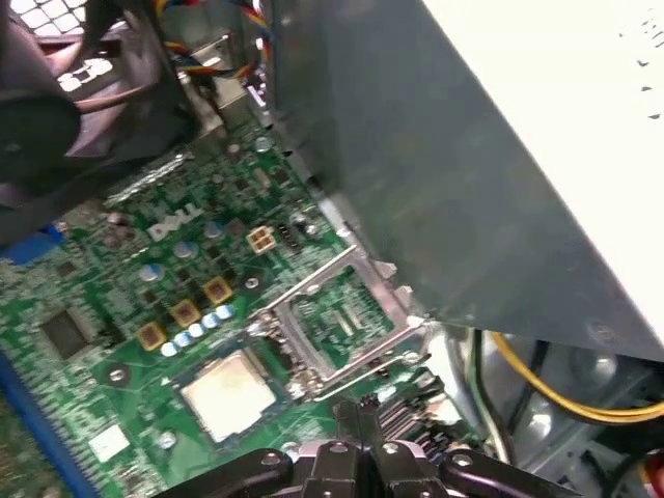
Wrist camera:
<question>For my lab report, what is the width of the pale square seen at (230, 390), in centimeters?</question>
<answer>roughly 3.4 centimeters</answer>
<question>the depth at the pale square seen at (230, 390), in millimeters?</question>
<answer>roughly 192 millimeters</answer>
